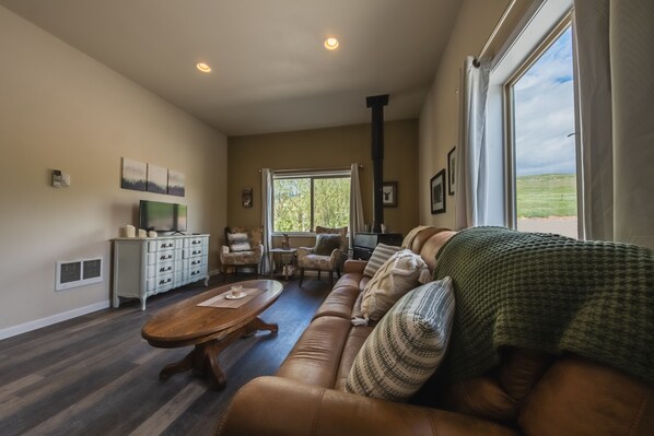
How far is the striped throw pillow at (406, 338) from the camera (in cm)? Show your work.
Edge pixels: (450, 277), (369, 397)
True size ≈ 38.3 cm
Size in pixels = √((450 - 369)² + (397 - 277)²) = 145 px
Focal length ≈ 260 px
Distance from the camera = focal length · true size / size in pixels = 260 · 38.3 / 145 = 68.7 cm
